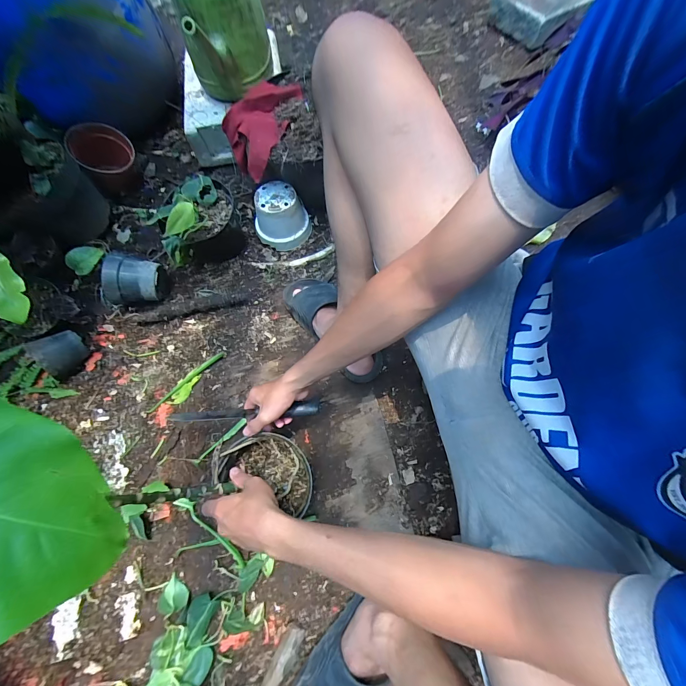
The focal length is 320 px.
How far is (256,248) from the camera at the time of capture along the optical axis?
32.67 inches

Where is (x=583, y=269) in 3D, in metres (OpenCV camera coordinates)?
(0.188, -0.058, 0.253)

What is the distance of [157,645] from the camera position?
0.540 meters

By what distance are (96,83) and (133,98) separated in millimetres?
84

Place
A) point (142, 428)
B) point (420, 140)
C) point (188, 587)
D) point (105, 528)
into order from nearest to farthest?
point (105, 528)
point (420, 140)
point (188, 587)
point (142, 428)

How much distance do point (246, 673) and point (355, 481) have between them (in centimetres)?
35.1

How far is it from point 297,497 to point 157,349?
0.461 m

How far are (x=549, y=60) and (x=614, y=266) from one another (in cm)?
94.5

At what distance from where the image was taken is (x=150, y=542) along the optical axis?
0.602 meters

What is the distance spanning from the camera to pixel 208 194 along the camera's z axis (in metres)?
0.726

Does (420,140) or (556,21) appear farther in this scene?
(556,21)

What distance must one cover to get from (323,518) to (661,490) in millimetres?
524

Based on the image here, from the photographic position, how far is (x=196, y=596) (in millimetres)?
570

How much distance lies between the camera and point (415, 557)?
0.287m

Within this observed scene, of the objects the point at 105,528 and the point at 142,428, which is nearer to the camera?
the point at 105,528

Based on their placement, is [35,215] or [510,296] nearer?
[510,296]

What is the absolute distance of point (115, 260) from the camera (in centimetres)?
71.6

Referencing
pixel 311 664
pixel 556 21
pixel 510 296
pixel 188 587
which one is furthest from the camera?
pixel 556 21

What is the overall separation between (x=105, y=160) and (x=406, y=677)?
1295 mm

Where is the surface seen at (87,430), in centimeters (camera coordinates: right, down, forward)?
(-52.3, 17.8, 65.9)

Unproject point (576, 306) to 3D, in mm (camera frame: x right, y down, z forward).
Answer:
(188, -29, 260)

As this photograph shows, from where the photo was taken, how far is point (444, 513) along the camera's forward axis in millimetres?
588

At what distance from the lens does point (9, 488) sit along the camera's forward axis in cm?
21.3
